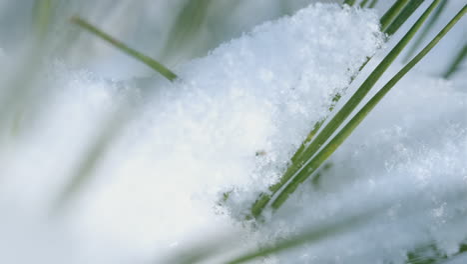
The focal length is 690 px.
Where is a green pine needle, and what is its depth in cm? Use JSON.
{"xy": [126, 48], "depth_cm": 12.3}
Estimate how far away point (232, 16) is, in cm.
15.9
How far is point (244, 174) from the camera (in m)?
0.14
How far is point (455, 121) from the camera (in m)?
0.16
